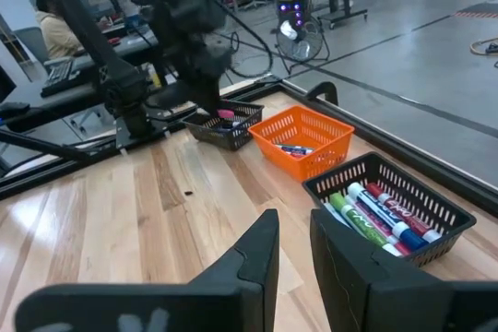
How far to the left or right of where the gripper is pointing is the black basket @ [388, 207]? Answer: Right 13.8 centimetres
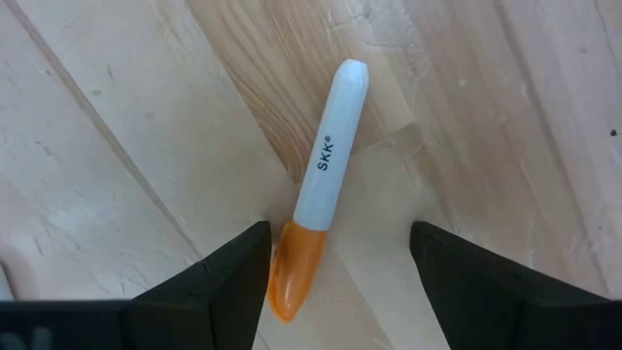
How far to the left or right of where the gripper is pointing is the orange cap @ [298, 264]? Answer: Left 1.4 centimetres
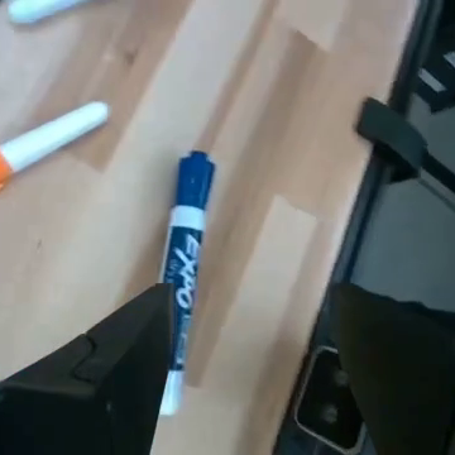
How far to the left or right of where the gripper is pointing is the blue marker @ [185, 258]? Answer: Left 2.6 centimetres
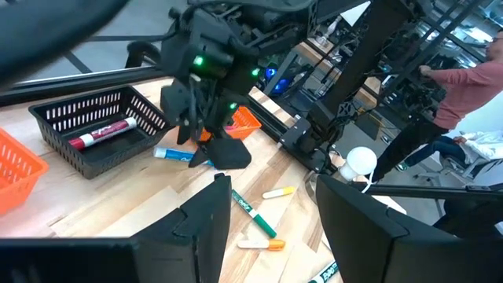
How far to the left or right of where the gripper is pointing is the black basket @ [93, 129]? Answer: Left 25.9 centimetres
